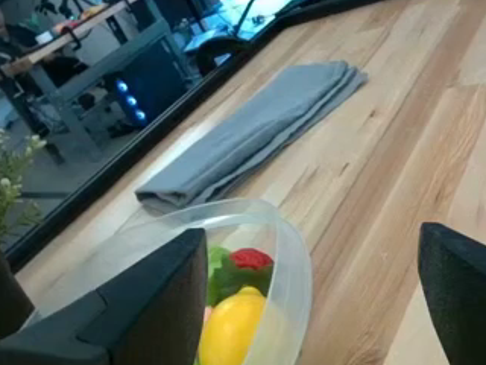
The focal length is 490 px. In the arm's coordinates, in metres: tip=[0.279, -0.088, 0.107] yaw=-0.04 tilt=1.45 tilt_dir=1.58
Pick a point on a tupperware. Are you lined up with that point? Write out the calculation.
Tupperware: at (248, 292)
Spot straight below the gripper: below the image
Error right in the image ~ -0.058 m
Error up in the image ~ 0.098 m
Image right, in the arm's axes = (cos(yaw), sin(yaw)) = (cos(-0.04), sin(-0.04)) = (0.999, -0.040)
Image up, in the arm's axes = (-sin(yaw), cos(yaw)) = (0.040, 0.999)
Move = error right * image right + error up * image up = -0.058 * (0.999, -0.040) + 0.098 * (0.040, 0.999) = (-0.054, 0.100) m
Goal = tip + move = (0.279, -0.088) + (-0.054, 0.100) = (0.225, 0.012) m
Length of the move = sqrt((-0.054)**2 + 0.100**2) = 0.114 m
Lined up (within 0.02 m)? 0.114 >= 0.02, so no
